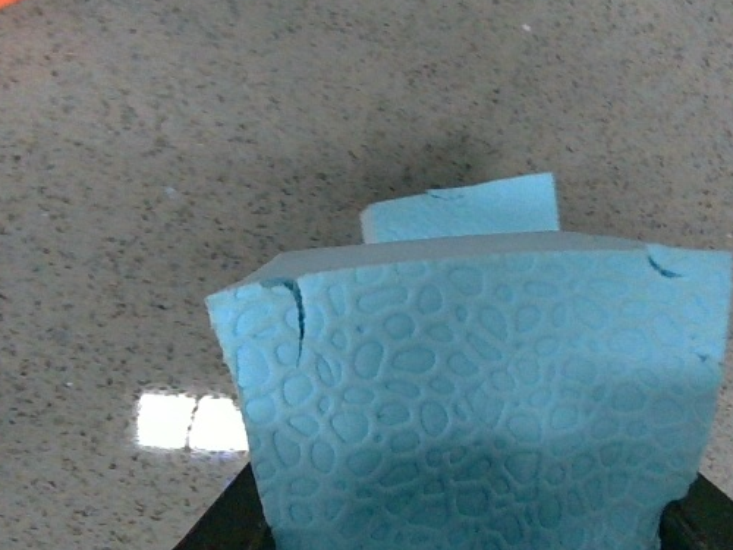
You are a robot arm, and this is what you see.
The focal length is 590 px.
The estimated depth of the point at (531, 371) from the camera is 6.5 cm.
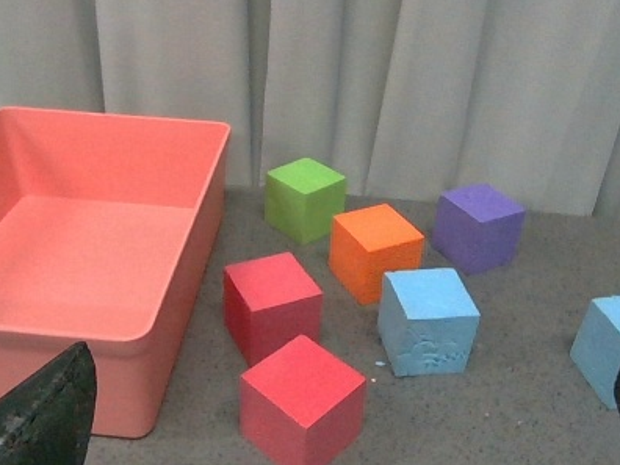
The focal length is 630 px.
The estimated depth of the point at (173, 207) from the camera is 67.9 cm.
